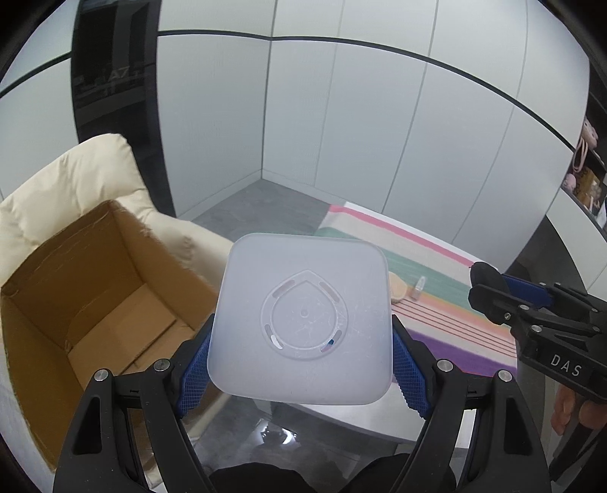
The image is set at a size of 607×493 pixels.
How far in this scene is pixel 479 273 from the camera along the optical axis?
0.461 feet

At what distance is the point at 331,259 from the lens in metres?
0.11

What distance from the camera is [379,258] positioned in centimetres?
11.2

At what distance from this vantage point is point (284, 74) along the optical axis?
3.497ft

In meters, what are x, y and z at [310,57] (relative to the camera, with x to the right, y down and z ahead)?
(0.048, -1.092, 0.928)

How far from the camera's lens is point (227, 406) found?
614 millimetres

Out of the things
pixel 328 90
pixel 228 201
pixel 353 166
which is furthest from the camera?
pixel 228 201

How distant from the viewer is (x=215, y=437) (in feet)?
1.74

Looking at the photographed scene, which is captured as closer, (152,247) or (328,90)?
(152,247)

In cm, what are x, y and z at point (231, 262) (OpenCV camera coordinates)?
(-3.4, 0.3, 10.9)

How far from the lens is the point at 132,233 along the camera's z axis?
0.915 feet

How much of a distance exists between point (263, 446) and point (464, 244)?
54.84 inches

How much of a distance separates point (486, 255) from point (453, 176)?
0.53 metres

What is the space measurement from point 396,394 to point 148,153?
3.801ft

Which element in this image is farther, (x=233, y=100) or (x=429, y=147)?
(x=233, y=100)

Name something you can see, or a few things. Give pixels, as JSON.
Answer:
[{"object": "carton", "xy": [87, 300]}]

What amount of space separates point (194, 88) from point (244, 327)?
116.0 cm

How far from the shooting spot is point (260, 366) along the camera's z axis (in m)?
0.09
